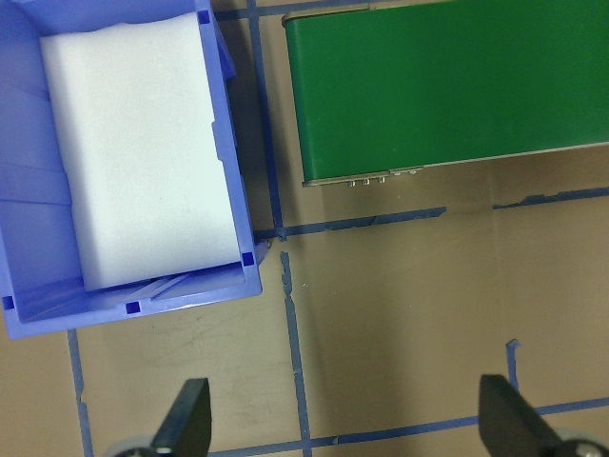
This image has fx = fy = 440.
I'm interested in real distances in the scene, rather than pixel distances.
**Estimate the distance that separates pixel (87,430) and pixel (459,316).**
Approximately 44.3 centimeters

**Pixel (463,49) from pixel (552,414), distance?**
Approximately 41.6 centimeters

**Find the distance between pixel (135,257) and the camera.**
Approximately 45.2 centimeters

**What's nearer the camera in this picture, pixel (463,49) or pixel (583,400)?**
Pixel (463,49)

**distance from camera to pixel (552,414)?**
Approximately 50.6 centimeters

**Pixel (87,430) is how far from the camera?**
Approximately 50.0 centimeters

**Need depth of pixel (459,316) from the camera.**
Approximately 50.0 centimeters

